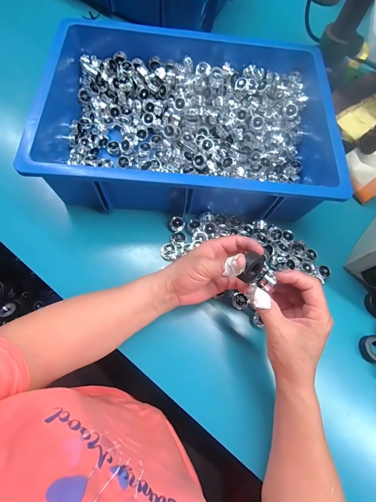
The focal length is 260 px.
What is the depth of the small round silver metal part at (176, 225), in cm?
41.5
